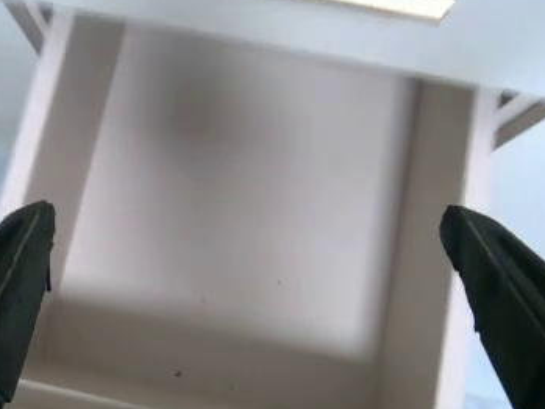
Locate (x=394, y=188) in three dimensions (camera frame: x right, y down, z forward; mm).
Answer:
(116, -15, 512)

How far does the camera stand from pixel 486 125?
39.7 cm

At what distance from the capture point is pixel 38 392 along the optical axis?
0.326m

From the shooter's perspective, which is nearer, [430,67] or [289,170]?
[430,67]

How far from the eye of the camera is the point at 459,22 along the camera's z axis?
305 mm

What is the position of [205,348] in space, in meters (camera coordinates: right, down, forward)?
(-0.064, 0.137, 0.473)

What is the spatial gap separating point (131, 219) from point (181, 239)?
0.053 meters

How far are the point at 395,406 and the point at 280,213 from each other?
198 mm

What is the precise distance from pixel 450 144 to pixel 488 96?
0.046 m

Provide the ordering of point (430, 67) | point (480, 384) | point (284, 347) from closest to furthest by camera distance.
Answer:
point (430, 67)
point (284, 347)
point (480, 384)

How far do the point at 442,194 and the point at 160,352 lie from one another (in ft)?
0.937

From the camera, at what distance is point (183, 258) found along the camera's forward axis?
484mm

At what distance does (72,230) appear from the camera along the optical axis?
18.70 inches

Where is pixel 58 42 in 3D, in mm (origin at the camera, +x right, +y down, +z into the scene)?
(-155, -117, 361)

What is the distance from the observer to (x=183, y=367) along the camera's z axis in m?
0.469

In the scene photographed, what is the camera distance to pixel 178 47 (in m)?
0.521

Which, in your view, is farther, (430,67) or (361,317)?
(361,317)

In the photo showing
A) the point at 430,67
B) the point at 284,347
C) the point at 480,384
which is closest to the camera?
the point at 430,67

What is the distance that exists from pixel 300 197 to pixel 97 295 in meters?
0.218

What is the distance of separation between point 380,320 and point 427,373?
0.113 meters

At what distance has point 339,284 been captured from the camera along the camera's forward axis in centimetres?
49.1

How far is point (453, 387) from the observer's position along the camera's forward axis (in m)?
0.350

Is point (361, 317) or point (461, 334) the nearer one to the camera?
point (461, 334)
